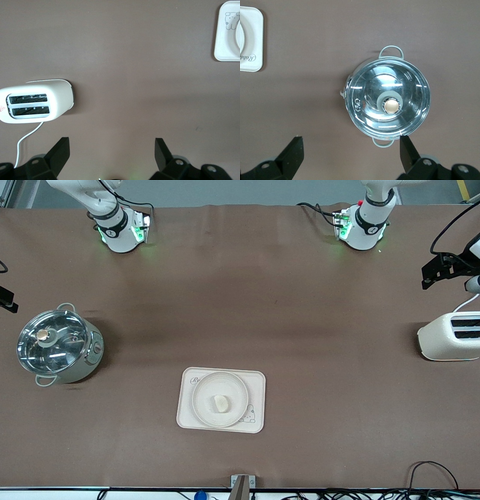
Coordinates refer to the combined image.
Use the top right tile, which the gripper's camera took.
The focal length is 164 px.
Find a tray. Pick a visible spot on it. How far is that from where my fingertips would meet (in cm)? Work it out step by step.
Where the fingertips would meet: pixel (351, 138), depth ≈ 16.4 cm
Tray: pixel (253, 40), depth ≈ 56.6 cm
Forward = object depth - fingertip depth = 56.6 - 16.4 = 40.2 cm
Right of the fingertips ≈ -36.9 cm
Down from the fingertips ≈ -19.4 cm
Total distance = sqrt(forward^2 + right^2 + down^2) = sqrt(40.2^2 + (-36.9)^2 + (-19.4)^2) = 57.9 cm
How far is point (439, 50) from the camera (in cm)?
58.0
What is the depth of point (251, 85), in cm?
59.5
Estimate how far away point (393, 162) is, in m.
0.641
